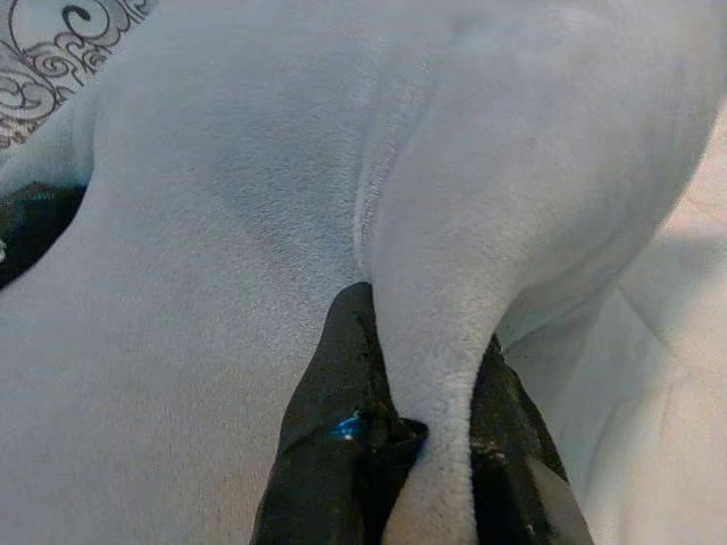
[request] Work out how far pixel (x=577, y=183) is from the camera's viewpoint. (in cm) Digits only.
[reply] 7.5
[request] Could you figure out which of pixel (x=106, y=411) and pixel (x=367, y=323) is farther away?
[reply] pixel (x=106, y=411)
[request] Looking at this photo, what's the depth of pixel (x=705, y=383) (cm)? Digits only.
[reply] 25.1
